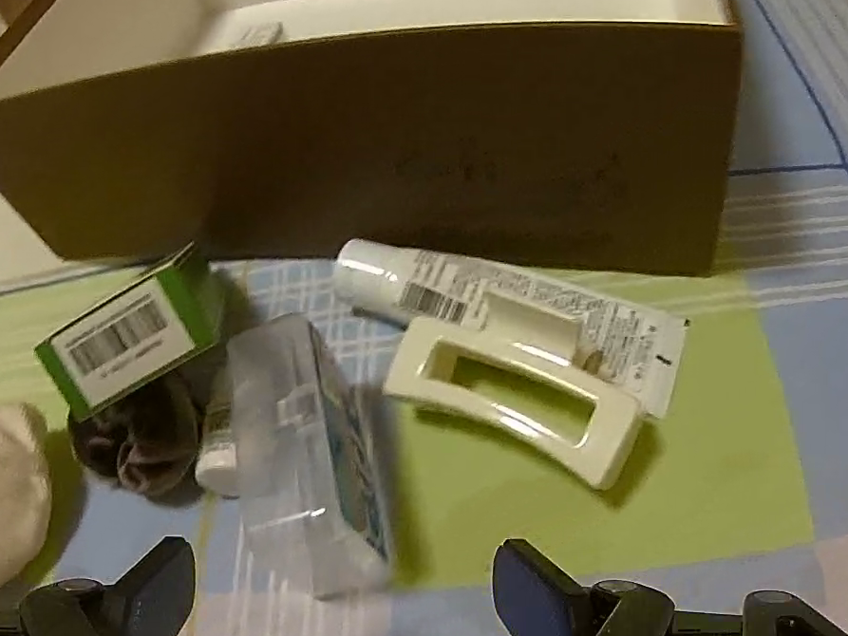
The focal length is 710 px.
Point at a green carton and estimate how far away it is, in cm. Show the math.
Pixel: (131, 334)
Endpoints: (113, 294), (160, 376)
Size in pixels = sqrt((160 - 113)^2 + (376 - 294)^2) = 95 px
Actual size ≈ 3.1 cm
Depth = focal length * actual size / size in pixels = 710 * 3.1 / 95 = 23.2 cm
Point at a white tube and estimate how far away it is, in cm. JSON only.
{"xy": [497, 296], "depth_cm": 23.5}
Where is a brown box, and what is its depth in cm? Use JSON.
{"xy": [345, 163], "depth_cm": 26.2}
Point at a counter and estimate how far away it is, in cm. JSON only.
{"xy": [819, 505], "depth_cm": 20.2}
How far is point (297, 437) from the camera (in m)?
0.22
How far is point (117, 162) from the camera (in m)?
0.29
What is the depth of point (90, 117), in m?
0.27
